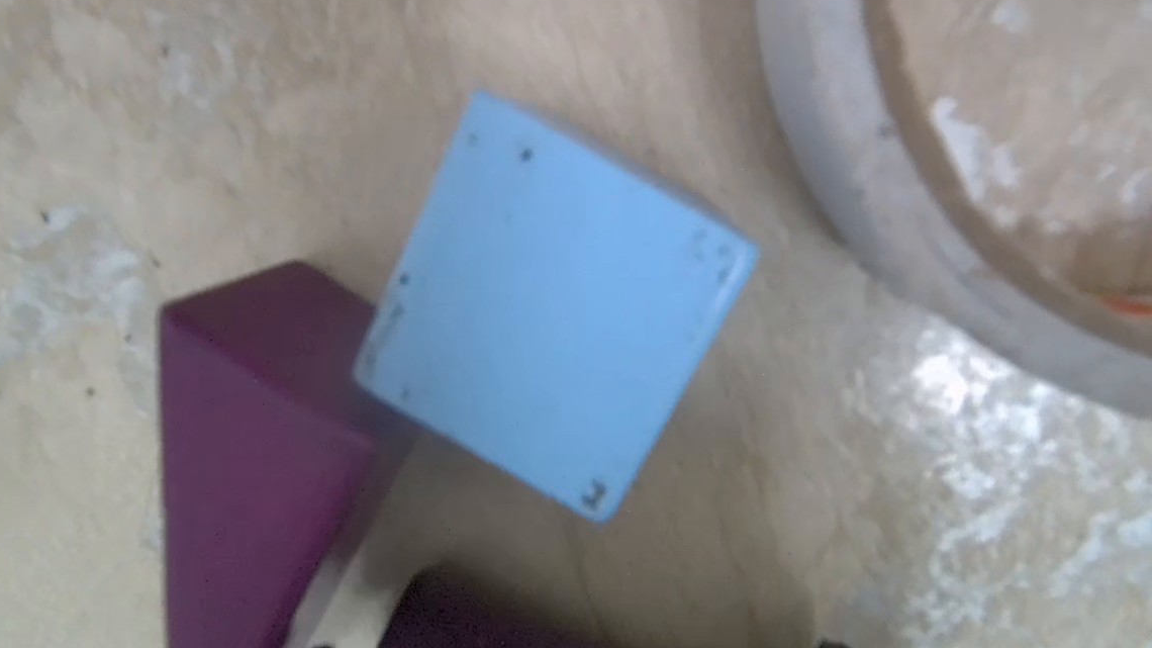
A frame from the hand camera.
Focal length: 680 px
> Which way, left or right, should the light blue cube at (552,297) be dragged across the image to reach the purple wedge?
(1) left (2) right
1
> Is the light blue cube at (552,297) less broad than 0.6 inches?
(1) Yes (2) No
2
